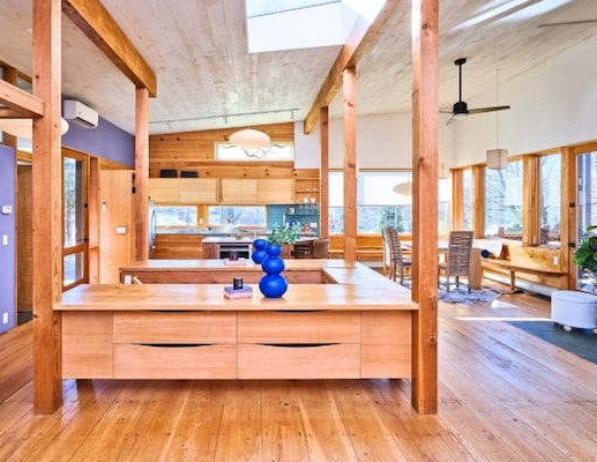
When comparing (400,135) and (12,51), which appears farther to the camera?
(400,135)

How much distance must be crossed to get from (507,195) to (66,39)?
7.12 metres

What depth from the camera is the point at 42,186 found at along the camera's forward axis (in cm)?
238

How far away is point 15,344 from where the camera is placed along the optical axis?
366cm

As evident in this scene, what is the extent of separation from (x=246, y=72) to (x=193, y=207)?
3944mm

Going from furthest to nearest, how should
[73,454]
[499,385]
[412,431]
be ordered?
[499,385], [412,431], [73,454]

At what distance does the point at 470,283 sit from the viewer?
673 cm

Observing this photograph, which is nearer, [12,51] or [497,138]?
[12,51]

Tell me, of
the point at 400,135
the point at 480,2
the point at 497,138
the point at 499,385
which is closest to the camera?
the point at 499,385

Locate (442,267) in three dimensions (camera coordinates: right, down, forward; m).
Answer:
(2.28, 0.58, 6.55)

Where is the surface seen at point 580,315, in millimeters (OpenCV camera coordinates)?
(2929, 886, 4398)

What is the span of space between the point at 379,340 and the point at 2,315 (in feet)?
12.7

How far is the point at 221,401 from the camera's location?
2681mm

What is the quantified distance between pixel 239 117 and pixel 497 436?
22.0 feet

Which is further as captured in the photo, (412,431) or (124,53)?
(124,53)

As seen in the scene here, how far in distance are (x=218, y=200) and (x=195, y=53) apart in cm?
404

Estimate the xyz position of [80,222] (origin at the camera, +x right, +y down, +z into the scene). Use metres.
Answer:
(-3.39, -0.14, 5.97)

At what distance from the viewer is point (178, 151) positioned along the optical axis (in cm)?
839

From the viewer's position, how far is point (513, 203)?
286 inches

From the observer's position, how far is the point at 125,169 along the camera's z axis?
7326 millimetres

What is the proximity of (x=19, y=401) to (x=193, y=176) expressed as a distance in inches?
244

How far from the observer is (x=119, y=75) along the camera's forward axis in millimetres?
4573

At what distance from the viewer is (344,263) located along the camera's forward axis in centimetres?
448
